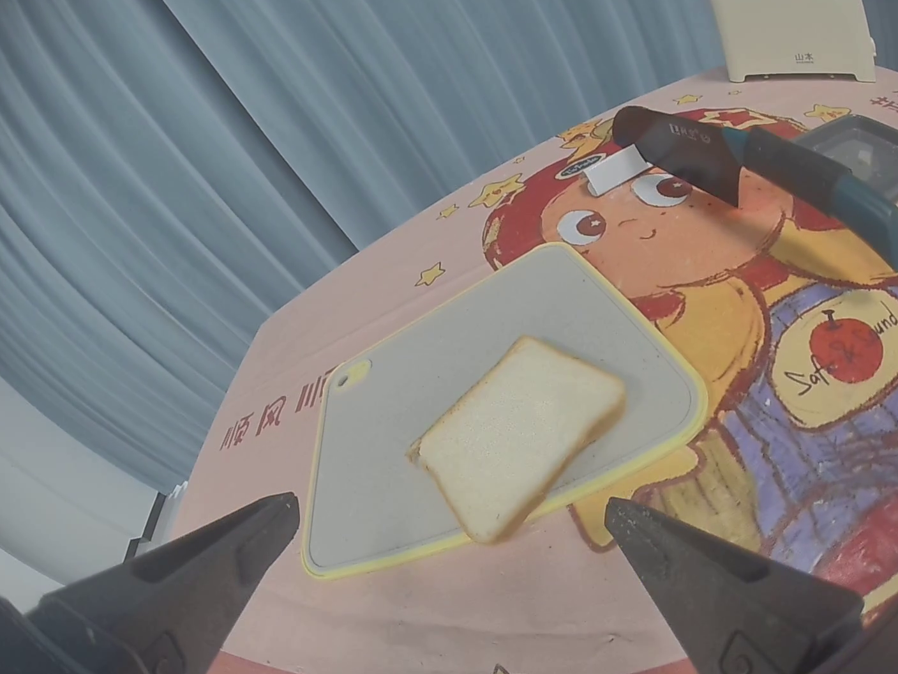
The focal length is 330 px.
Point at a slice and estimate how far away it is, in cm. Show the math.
Pixel: (494, 453)
Edge pixels: (447, 502), (586, 363)
Apparent size = √((586 − 447)² + (502 − 363)²) = 197 px
Actual size ≈ 10.3 cm
Distance from the camera = focal length × actual size / apparent size = 330 × 10.3 / 197 = 17.3 cm
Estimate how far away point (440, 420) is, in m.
0.196
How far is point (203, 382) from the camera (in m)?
1.394
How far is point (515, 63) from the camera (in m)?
0.735
